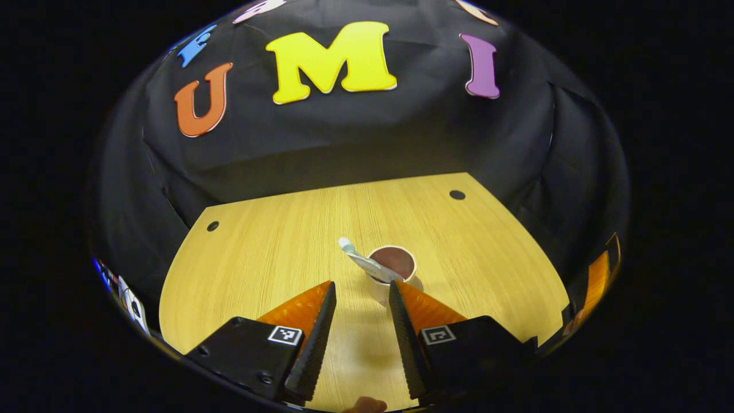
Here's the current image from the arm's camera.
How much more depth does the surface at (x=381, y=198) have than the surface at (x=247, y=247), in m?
approximately 0.102m
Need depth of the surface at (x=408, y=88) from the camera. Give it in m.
approximately 0.313m
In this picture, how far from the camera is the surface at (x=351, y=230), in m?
approximately 0.332m
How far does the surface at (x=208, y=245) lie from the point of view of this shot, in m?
approximately 0.309m
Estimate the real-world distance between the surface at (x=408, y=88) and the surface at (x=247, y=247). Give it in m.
approximately 0.512m
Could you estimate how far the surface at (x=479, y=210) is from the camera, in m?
approximately 0.351m
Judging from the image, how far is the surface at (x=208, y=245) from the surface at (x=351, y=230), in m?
approximately 0.350m
